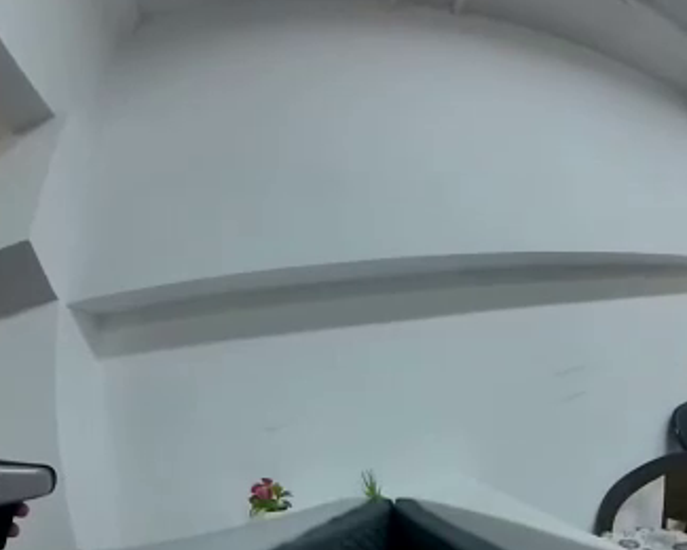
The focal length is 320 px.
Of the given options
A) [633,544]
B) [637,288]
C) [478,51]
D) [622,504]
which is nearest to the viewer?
[633,544]

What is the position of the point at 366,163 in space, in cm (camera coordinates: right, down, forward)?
(7.2, -37.7, 108.4)

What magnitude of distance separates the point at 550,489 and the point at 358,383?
81.1 cm

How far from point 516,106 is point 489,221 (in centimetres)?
70.9

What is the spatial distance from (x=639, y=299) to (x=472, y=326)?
3.067 feet

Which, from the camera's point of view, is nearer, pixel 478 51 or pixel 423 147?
pixel 423 147

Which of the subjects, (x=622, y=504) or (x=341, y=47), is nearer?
(x=622, y=504)

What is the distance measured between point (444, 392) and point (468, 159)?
33.20 inches

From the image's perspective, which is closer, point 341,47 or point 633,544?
point 633,544

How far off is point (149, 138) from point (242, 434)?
110.0 cm

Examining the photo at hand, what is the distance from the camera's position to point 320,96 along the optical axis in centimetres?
121.4

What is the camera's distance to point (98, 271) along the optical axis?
0.916 metres

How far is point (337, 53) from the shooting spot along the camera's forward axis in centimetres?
133.5

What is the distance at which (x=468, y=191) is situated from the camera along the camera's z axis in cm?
106.1

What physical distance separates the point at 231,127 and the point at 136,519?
136.4cm

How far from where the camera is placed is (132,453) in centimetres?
85.9

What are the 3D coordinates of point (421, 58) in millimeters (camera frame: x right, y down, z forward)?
(325, -1018, 1363)

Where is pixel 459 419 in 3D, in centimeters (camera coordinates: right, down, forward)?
(37.5, 46.8, 91.9)

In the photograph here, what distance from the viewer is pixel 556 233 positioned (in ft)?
3.339

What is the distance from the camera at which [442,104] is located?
123.5 cm

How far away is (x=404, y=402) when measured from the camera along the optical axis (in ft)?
3.079

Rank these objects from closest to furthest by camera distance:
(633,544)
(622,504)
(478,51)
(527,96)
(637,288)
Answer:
(633,544)
(622,504)
(637,288)
(527,96)
(478,51)

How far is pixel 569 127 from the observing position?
1272 mm
